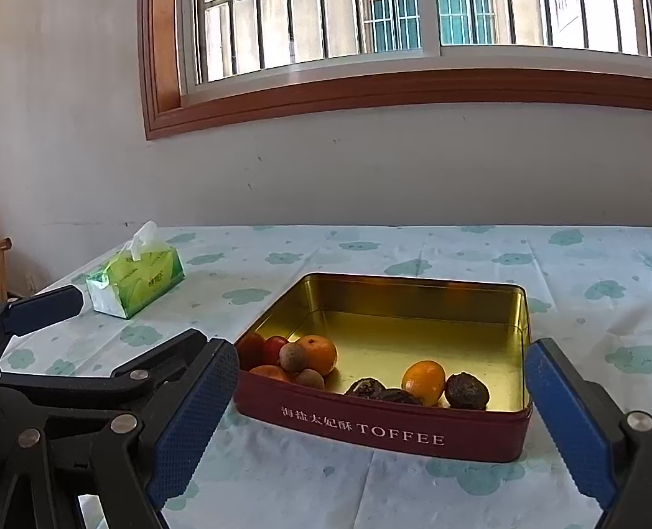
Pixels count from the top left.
1. nearer the camera? pixel (431, 373) or the red tin at pixel (397, 427)
Answer in a sentence.
Comparing pixel (431, 373) with the red tin at pixel (397, 427), the nearer to the camera is the red tin at pixel (397, 427).
2. Measure the straight-line distance from pixel (431, 373) to the red tin at pixel (397, 427). In meters, please. Answer in a sentence.
The distance from pixel (431, 373) to the red tin at pixel (397, 427) is 0.06 metres.
3. What distance separates pixel (237, 418) from the camera (meters)? Tell me briefly.
Along the camera's viewing axis, pixel (237, 418) is 0.30 metres out.
4. Need depth of pixel (254, 161) from the camera. In meters, please. Tell me briefly.
The z-distance from the camera to pixel (254, 161) is 0.88 metres.
